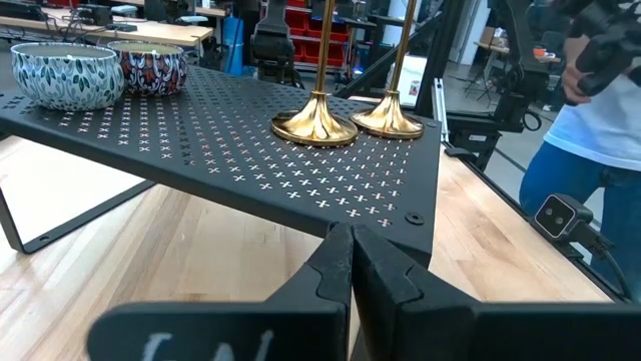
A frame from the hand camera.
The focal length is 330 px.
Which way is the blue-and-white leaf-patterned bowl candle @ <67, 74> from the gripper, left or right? left
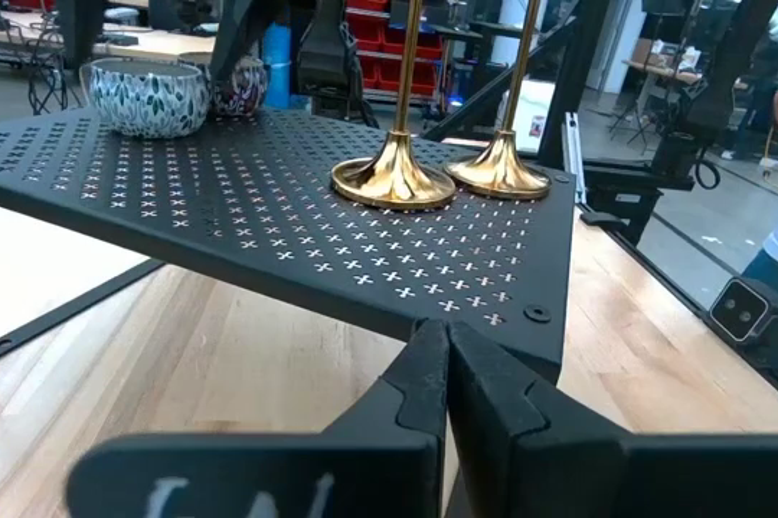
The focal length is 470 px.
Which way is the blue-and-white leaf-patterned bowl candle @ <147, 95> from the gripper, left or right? left
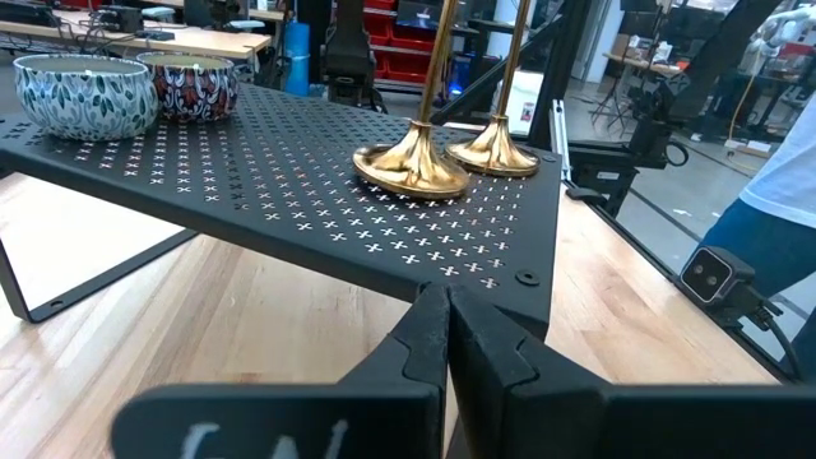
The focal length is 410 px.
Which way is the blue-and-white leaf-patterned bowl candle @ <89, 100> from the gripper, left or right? left
